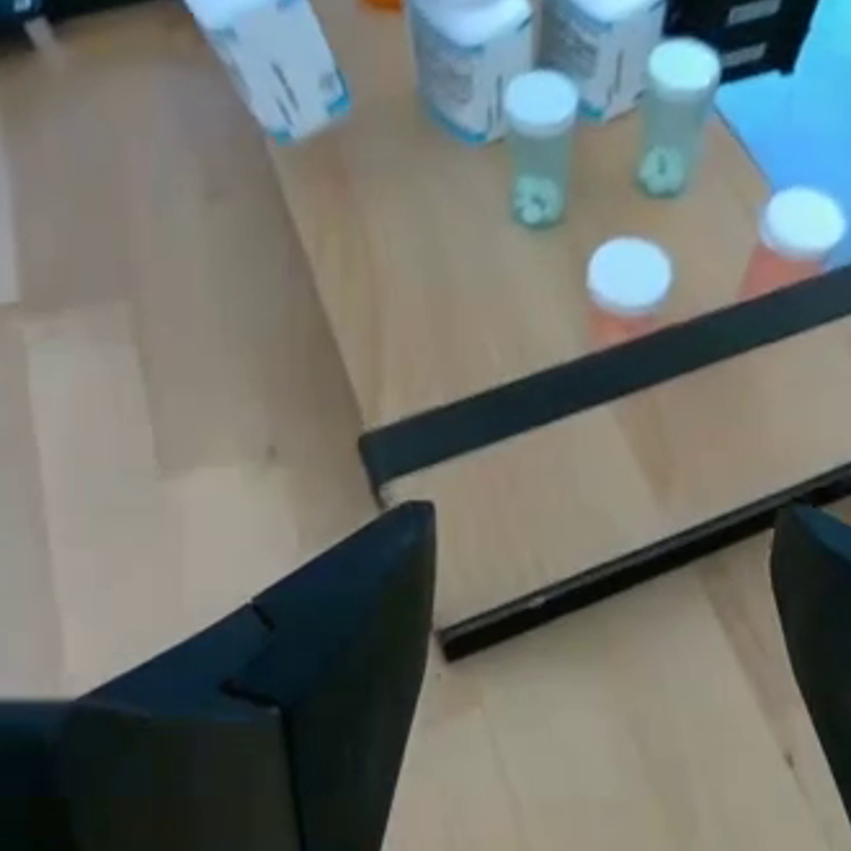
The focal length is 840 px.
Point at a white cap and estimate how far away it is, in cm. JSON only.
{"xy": [630, 266], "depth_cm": 26.5}
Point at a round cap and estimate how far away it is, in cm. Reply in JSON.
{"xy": [542, 99], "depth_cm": 29.9}
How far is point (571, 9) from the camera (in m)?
0.332
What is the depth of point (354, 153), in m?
0.368
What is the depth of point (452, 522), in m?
0.290
